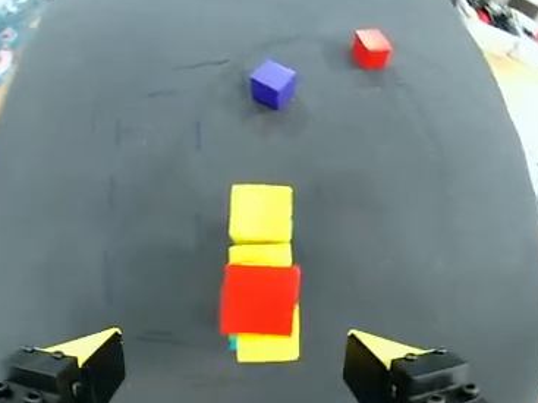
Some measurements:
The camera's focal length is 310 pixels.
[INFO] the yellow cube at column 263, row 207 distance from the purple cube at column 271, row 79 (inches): 5.8
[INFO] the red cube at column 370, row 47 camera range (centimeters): 25.0
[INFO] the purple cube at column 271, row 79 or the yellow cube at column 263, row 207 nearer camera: yellow cube
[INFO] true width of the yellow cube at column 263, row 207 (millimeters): 32
